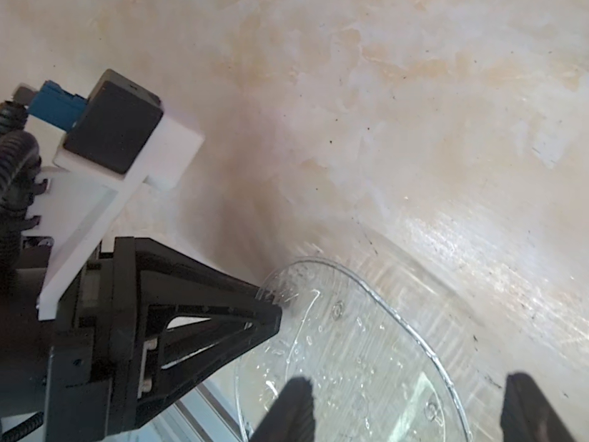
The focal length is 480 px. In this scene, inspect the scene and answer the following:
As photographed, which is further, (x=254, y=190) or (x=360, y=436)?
(x=254, y=190)

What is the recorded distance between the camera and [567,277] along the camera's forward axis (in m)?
0.177

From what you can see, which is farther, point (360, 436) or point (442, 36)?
point (360, 436)

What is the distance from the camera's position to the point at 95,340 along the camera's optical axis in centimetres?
22.4

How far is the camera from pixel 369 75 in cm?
22.7

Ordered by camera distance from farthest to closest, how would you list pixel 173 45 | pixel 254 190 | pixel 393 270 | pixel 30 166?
pixel 173 45 > pixel 254 190 > pixel 393 270 > pixel 30 166

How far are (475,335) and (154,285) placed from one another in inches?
5.87

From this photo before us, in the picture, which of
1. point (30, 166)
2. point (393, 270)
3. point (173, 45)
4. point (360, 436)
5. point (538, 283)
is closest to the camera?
point (538, 283)

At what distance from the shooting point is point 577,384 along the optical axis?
0.184 meters

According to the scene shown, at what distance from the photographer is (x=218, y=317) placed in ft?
0.873

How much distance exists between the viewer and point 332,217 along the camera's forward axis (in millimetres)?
261

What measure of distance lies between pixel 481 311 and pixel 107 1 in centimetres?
34.5

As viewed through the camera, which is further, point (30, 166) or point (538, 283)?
point (30, 166)

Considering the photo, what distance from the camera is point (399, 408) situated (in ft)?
0.827

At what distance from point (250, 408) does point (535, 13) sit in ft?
0.910

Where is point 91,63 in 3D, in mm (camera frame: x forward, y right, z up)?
(416, -158, 121)

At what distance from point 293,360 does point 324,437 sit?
0.042 metres

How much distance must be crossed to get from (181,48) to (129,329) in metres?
0.180

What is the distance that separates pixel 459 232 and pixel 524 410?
0.134m

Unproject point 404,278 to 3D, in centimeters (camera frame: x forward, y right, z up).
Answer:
(23.5, 5.5, -2.6)

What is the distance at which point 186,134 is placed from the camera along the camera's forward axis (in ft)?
0.723

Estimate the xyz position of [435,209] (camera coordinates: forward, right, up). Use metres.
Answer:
(0.215, 0.065, 0.005)

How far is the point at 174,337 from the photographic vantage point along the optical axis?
0.281 meters
